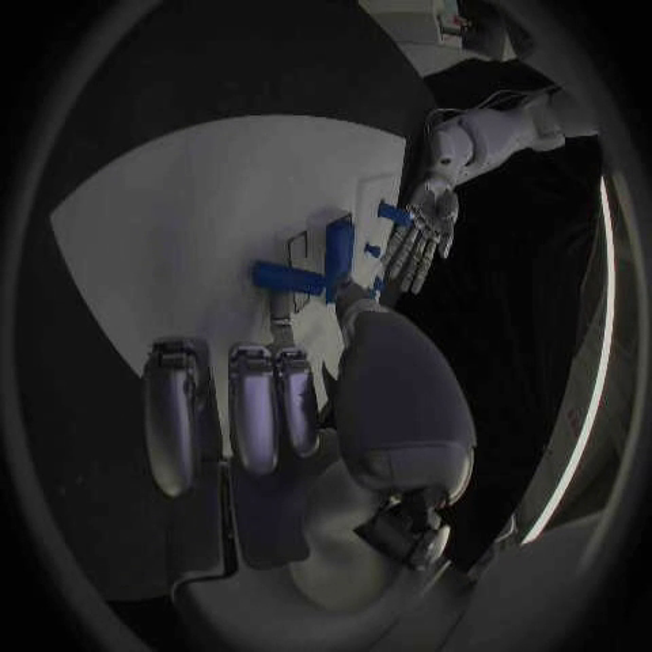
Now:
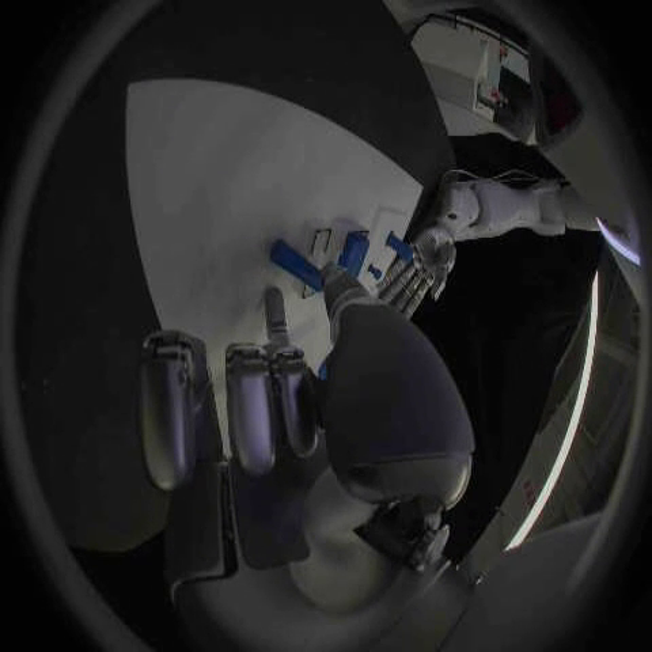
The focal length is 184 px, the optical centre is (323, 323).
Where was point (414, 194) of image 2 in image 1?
[399, 151]
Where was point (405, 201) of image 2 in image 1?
[390, 162]
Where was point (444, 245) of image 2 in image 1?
[444, 194]
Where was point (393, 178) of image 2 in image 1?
[369, 144]
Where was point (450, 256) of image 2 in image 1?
[452, 204]
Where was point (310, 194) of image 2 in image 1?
[273, 204]
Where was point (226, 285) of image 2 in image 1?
[210, 336]
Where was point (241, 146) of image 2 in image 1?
[174, 196]
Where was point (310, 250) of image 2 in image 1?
[289, 262]
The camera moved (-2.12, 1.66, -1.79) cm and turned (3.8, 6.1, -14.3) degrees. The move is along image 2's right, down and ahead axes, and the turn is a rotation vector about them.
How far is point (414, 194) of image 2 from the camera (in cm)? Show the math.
Same point in image 1: (399, 151)
Lens distortion: too large to triangulate
Depth ≈ 30.9 cm
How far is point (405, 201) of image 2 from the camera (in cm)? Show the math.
Same point in image 1: (390, 162)
Lens distortion: too large to triangulate
Depth ≈ 29.1 cm
